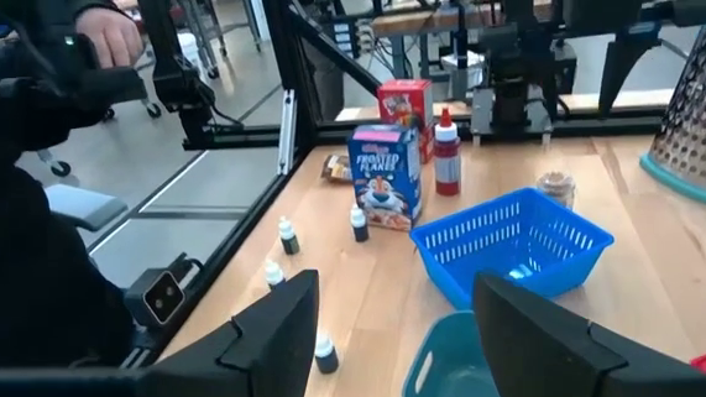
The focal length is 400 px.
**Question:** From the viewpoint of the camera, is the jar near (555, 183) to the right or left of the cereal box near (382, 144)? Return JSON.
**Answer:** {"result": "right"}

**Question:** is the cereal box near (382, 144) too wide for a gripper opening of 40 mm? Return JSON.
**Answer:** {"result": true}

